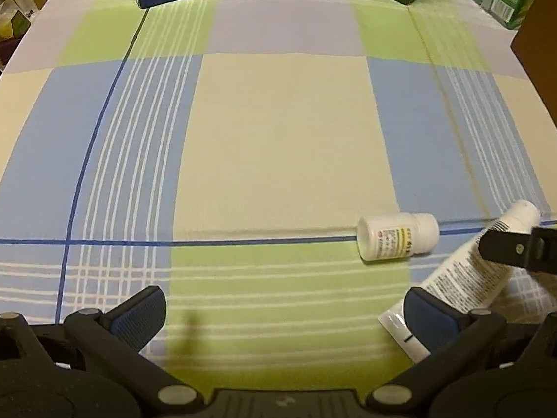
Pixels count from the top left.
Any idea how wide the white bottle at pixel (403, 234) is? No need to be exact.
Probably around 3 cm.

